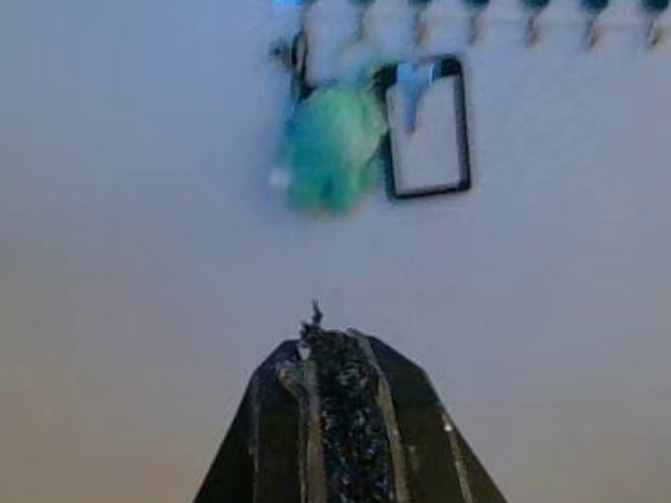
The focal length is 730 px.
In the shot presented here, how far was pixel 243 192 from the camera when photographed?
504 millimetres

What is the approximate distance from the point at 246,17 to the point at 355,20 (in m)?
0.069

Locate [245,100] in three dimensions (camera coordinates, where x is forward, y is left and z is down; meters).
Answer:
(0.484, 0.060, -0.100)

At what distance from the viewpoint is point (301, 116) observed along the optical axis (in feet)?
1.569

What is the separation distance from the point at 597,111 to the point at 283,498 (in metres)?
0.474

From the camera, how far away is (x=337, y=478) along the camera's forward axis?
0.248 feet

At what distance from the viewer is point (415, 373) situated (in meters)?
0.091

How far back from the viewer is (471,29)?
0.476 meters

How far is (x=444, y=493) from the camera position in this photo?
0.252 ft

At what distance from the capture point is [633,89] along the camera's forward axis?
1.630 feet

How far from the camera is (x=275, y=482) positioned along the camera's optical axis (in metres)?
0.076

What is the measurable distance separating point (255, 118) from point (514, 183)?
17.9 cm

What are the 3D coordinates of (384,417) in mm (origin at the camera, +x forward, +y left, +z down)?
(83, -5, 19)

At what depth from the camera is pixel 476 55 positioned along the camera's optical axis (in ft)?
1.578

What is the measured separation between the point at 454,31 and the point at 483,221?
0.128 m

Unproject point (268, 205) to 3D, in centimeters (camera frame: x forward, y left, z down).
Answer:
(50.6, 4.7, -3.2)

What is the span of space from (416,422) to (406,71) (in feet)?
1.381
